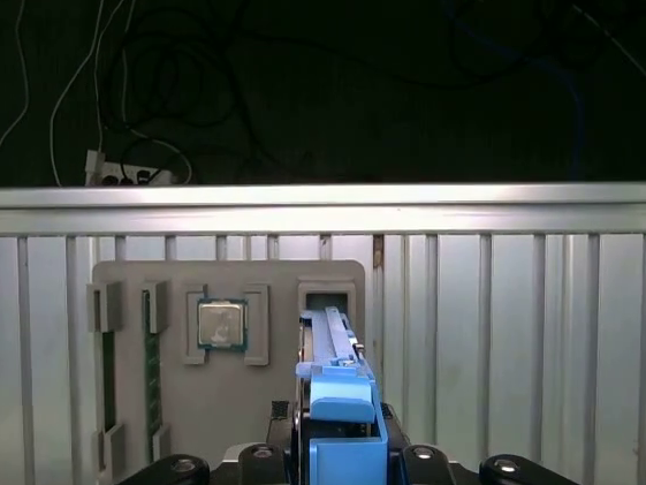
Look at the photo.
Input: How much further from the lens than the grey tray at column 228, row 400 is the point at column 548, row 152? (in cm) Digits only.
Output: 84.0
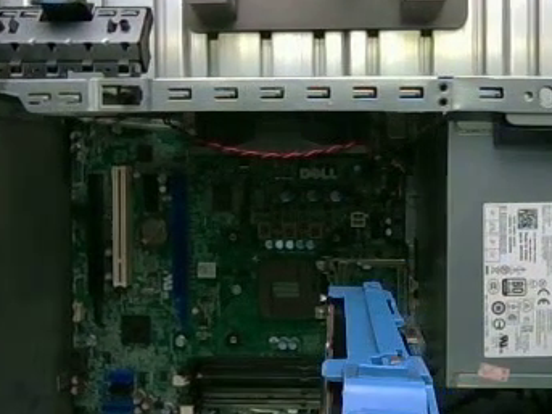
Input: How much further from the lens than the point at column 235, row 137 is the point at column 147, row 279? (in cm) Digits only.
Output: 15.4
